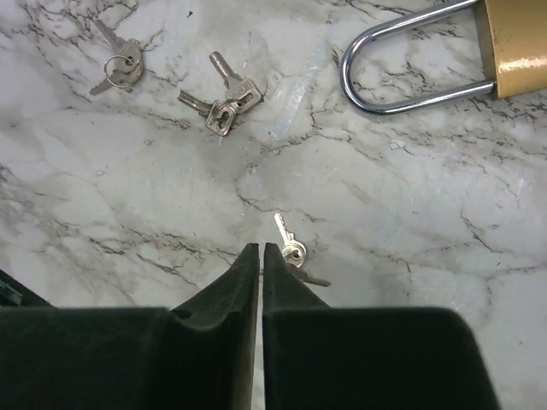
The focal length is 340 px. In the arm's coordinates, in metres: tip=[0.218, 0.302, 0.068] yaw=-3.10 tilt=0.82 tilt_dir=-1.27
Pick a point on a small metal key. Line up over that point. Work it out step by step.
Small metal key: at (219, 114)
Going straight down, the gripper lands at: (289, 232)
Error right in the image ≈ -0.041 m
Error up in the image ≈ 0.071 m
Image right, in the arm's axes = (cos(yaw), sin(yaw)) = (cos(-3.10), sin(-3.10)) = (-0.999, -0.042)
Image up, in the arm's axes = (-sin(yaw), cos(yaw)) = (0.042, -0.999)
Move = error right · image right + error up · image up = -0.041 · (-0.999, -0.042) + 0.071 · (0.042, -0.999) = (0.044, -0.069) m
Goal = tip + move = (0.218, 0.302) + (0.044, -0.069) = (0.262, 0.233) m
Distance to move = √(0.044² + (-0.069)²) = 0.082 m
Lined up before the move (within 0.02 m)? 0.082 ≥ 0.02, so no
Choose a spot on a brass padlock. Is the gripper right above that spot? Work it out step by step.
Brass padlock: at (511, 26)
Going straight down, the gripper lands at: (289, 232)
Error right in the image ≈ 0.106 m
Error up in the image ≈ 0.100 m
Image right, in the arm's axes = (cos(yaw), sin(yaw)) = (cos(-3.10), sin(-3.10)) = (-0.999, -0.042)
Image up, in the arm's axes = (-sin(yaw), cos(yaw)) = (0.042, -0.999)
Move = error right · image right + error up · image up = 0.106 · (-0.999, -0.042) + 0.100 · (0.042, -0.999) = (-0.102, -0.104) m
Goal = tip + move = (0.218, 0.302) + (-0.102, -0.104) = (0.116, 0.198) m
Distance to move = √((-0.102)² + (-0.104)²) = 0.146 m
Lined up (within 0.02 m)? 0.146 ≥ 0.02, so no
